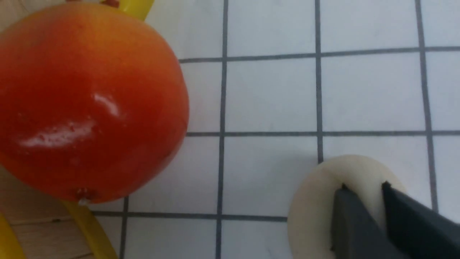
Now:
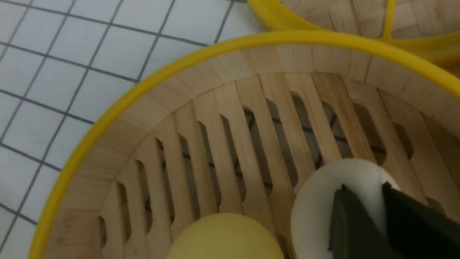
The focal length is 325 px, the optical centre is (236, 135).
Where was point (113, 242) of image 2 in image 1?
out of view
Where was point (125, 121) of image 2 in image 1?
out of view
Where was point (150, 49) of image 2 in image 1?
out of view
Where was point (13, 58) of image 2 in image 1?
out of view
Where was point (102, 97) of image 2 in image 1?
out of view
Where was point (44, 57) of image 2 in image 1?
out of view
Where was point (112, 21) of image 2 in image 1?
out of view
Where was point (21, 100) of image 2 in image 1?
out of view
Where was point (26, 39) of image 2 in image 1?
out of view
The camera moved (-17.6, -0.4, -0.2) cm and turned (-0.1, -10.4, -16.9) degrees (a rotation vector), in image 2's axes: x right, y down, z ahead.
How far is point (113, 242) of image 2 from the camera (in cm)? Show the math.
In image 1: out of view, so can't triangulate
Depth by eye ≈ 19.3 cm
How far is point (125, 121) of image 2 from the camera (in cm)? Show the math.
In image 1: out of view, so can't triangulate
Depth by eye ≈ 18.3 cm
